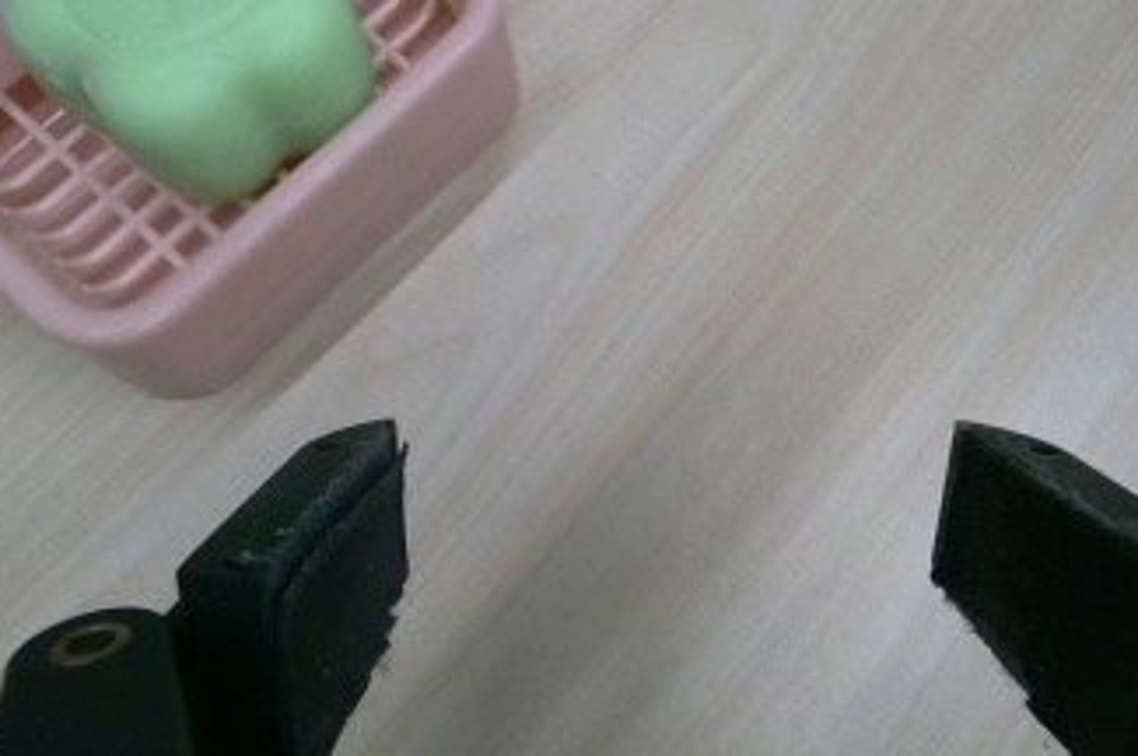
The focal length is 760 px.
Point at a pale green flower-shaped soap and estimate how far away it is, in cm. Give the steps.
Pixel: (215, 82)
Edges: (57, 99), (369, 99)
Size in the image = 369 - 57 = 312 px
Physical size ≈ 5.8 cm
Distance = focal length × physical size / size in the image = 760 × 5.8 / 312 = 14.1 cm
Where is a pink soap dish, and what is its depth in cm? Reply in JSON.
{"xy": [169, 281], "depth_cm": 14.6}
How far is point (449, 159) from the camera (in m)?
0.180
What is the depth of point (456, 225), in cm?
18.6
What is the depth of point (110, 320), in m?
0.144
